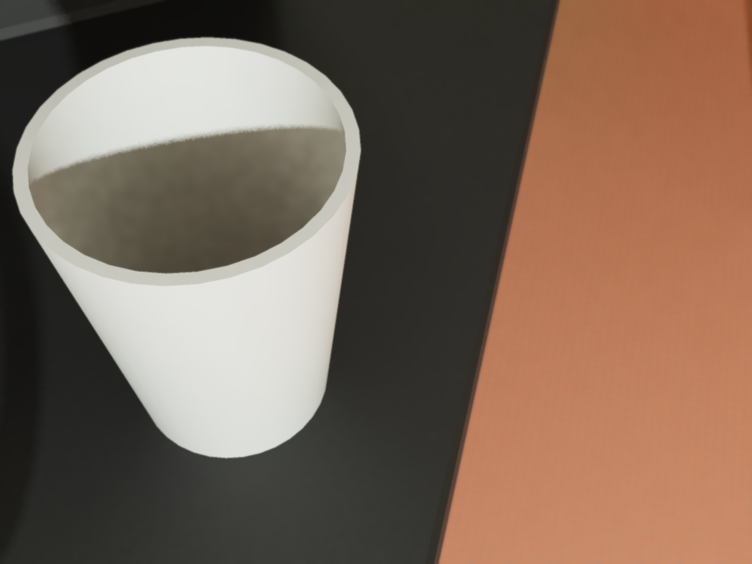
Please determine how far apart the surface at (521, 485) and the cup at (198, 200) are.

about 77.8 centimetres

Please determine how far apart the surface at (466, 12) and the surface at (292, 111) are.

about 16.2 centimetres

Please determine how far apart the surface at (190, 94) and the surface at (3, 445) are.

about 10.7 centimetres

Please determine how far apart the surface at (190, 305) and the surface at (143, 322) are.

about 1.4 centimetres

